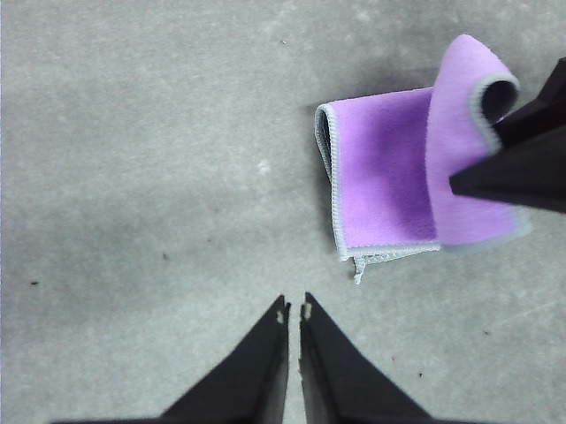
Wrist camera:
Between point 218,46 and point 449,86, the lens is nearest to point 449,86.
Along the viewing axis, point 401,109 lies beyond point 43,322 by forty-two millimetres.
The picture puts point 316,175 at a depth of two hundred seventy-nine millimetres.
